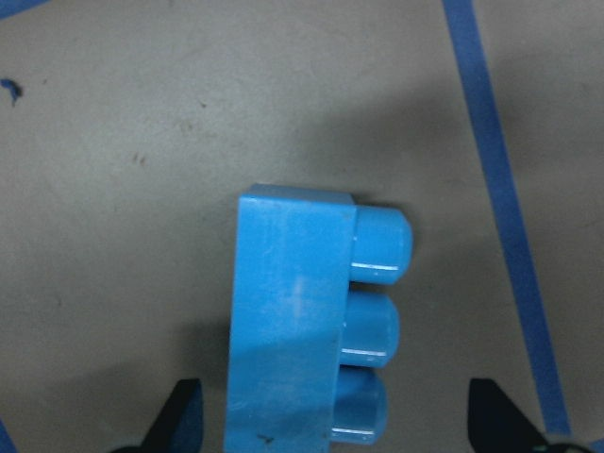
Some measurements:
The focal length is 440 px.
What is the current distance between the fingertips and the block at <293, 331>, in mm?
~30 millimeters
